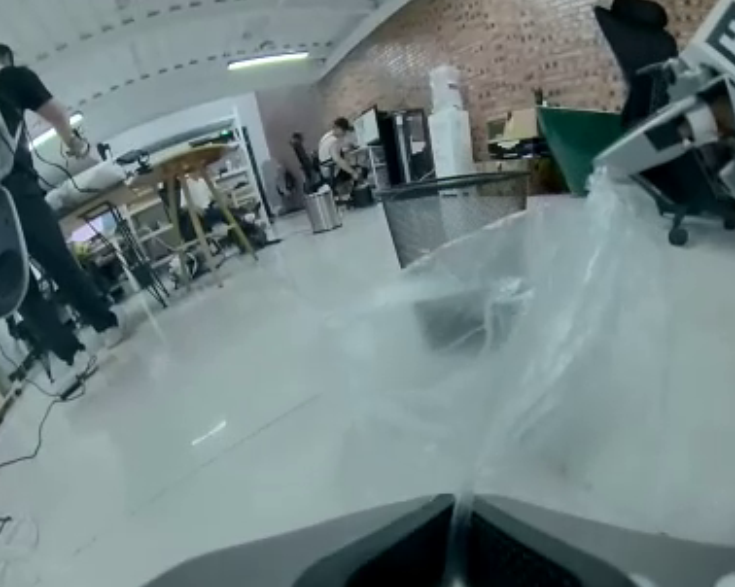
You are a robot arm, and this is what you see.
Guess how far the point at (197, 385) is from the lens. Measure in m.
0.663 m.

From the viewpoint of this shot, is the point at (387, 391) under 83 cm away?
Yes.

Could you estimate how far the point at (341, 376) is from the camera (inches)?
20.2 in.

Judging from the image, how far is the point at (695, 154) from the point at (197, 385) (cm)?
90.4 cm.

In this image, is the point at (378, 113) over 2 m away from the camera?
Yes.

